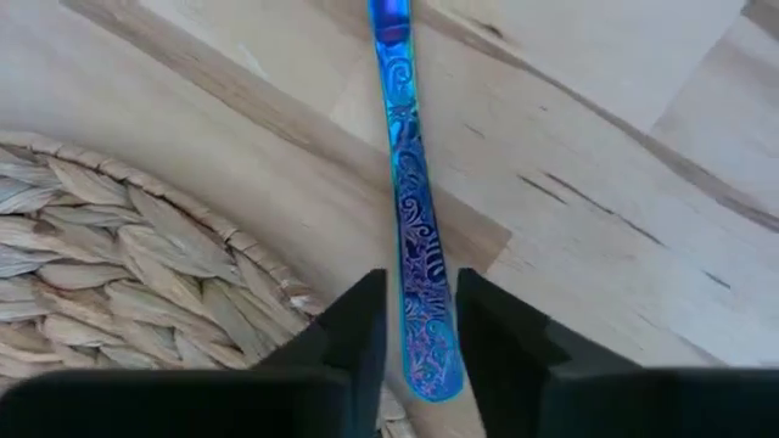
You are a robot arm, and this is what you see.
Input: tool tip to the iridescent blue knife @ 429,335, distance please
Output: 24 millimetres
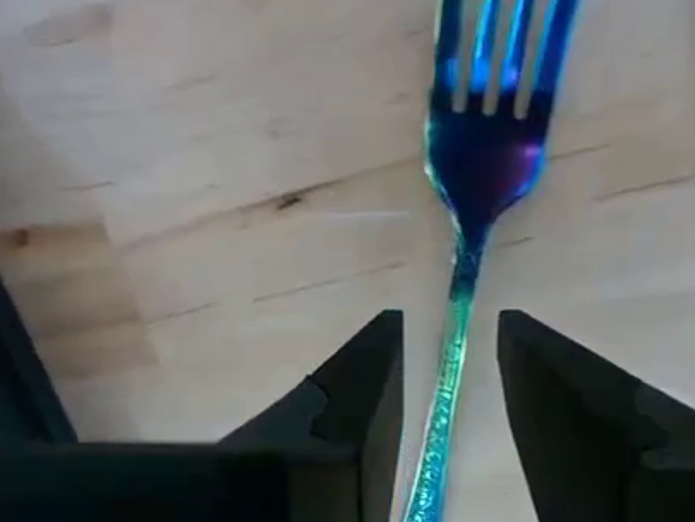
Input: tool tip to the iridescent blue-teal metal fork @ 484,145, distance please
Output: 38 millimetres
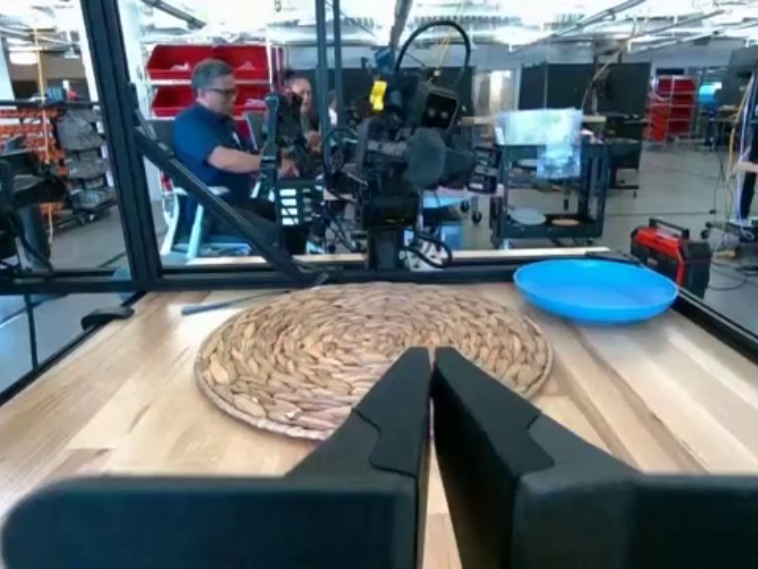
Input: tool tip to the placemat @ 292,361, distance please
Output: 421 millimetres
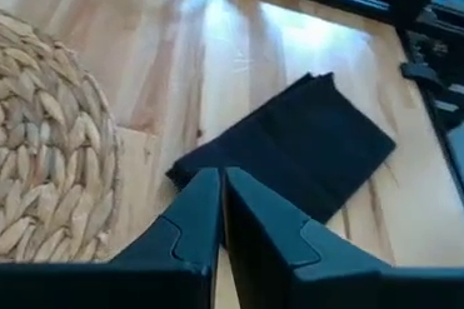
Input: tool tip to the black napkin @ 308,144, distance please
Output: 301 millimetres
